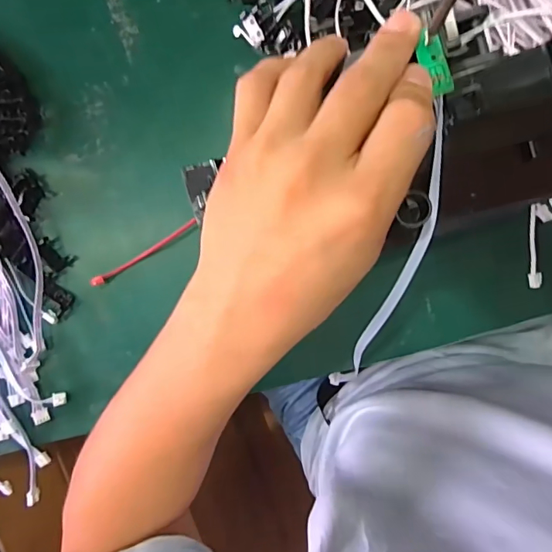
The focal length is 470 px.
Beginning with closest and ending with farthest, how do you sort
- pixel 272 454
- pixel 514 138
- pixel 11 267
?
pixel 514 138 < pixel 11 267 < pixel 272 454

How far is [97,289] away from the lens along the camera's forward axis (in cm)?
38.6

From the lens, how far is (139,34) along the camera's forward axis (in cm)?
35.8

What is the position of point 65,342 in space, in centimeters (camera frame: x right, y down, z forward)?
(-17.7, 5.5, 39.5)

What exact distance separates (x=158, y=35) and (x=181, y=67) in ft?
0.095

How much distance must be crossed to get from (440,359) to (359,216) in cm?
35.0

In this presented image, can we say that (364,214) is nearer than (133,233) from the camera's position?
Yes

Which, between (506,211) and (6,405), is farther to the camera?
(6,405)

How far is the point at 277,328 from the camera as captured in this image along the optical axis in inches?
7.80

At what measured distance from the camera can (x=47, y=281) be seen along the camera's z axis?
37.7 cm

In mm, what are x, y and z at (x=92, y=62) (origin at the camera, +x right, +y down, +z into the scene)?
(-140, -163, 360)

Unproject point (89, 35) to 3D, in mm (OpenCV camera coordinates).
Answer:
(-141, -182, 356)

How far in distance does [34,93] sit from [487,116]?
0.332 metres

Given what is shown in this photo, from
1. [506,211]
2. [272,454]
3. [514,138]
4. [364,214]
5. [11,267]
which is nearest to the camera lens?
[364,214]

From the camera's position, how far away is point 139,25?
1.169ft

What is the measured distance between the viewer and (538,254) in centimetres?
33.6

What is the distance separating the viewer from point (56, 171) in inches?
14.79

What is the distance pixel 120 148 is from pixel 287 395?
1.154ft

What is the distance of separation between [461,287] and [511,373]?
110 millimetres

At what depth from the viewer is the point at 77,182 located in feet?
1.223

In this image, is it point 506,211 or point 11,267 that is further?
point 11,267

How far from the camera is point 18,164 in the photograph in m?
0.372

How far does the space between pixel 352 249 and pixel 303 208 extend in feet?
0.079
